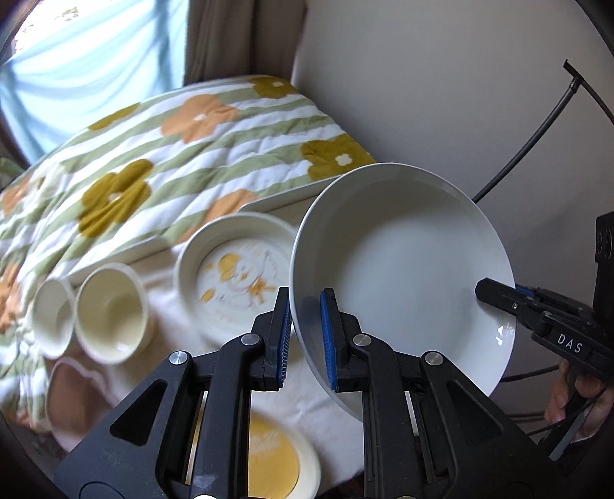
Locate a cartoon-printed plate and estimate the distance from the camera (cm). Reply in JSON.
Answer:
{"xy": [234, 280], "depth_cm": 28.3}

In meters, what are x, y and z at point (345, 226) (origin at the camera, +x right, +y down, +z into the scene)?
(0.022, -0.006, 0.137)

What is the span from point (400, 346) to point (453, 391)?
86mm

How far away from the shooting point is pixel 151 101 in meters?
0.669

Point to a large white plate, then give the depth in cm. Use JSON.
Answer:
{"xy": [407, 269], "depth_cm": 14.6}

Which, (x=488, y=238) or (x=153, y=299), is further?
(x=153, y=299)

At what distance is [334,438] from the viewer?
0.205 metres

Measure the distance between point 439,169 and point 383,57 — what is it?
0.439 meters

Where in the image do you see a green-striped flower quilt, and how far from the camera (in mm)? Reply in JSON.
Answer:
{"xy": [154, 154], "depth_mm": 580}

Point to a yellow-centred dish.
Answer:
(276, 465)

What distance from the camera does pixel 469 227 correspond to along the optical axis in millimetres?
155

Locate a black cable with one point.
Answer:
[537, 134]

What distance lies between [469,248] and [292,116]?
0.794 m

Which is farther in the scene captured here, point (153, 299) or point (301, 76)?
point (301, 76)

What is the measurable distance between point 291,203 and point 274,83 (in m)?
0.863

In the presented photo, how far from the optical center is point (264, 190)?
0.593 metres

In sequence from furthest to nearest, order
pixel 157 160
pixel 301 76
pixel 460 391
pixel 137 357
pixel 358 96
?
1. pixel 301 76
2. pixel 358 96
3. pixel 157 160
4. pixel 137 357
5. pixel 460 391

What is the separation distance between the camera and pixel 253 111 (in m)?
0.755

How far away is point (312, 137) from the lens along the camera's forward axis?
743mm

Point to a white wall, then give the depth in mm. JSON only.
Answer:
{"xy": [441, 96], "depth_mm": 525}

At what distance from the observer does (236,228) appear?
0.973 feet

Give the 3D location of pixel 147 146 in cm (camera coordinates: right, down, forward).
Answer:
(-50.9, -29.0, 58.9)

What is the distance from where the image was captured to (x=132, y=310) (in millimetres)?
224
